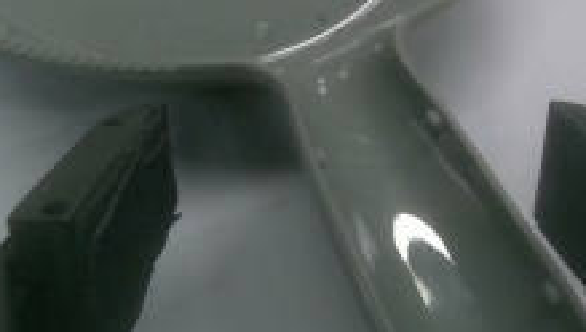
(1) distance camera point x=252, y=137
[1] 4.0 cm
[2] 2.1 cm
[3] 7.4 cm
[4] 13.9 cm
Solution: [4] 13.9 cm
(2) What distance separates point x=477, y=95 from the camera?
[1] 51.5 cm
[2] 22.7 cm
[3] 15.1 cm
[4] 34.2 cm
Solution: [3] 15.1 cm
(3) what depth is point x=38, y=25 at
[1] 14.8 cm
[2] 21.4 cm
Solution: [1] 14.8 cm
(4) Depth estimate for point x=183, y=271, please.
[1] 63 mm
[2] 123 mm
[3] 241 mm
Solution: [2] 123 mm
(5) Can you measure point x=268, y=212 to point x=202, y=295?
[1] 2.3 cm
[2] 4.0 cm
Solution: [1] 2.3 cm
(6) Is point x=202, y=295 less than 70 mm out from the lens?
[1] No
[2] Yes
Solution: [1] No
